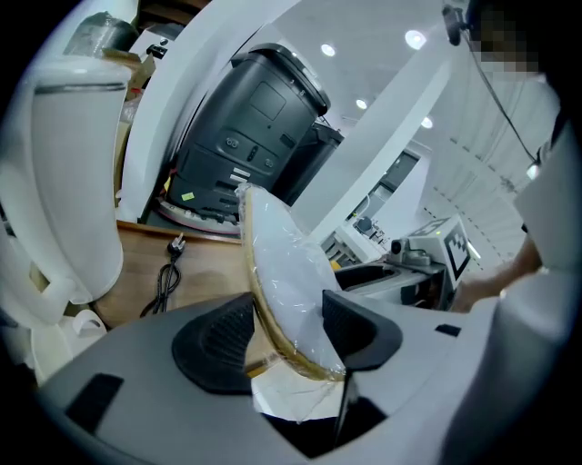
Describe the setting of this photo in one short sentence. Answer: It is an indoor room with ceiling lights and equipment around.
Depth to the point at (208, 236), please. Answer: 29.5cm.
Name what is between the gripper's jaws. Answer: a plastic-wrapped object
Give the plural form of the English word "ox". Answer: oxen
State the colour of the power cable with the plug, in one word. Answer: Black
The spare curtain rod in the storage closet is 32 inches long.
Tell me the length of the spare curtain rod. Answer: 32 inches
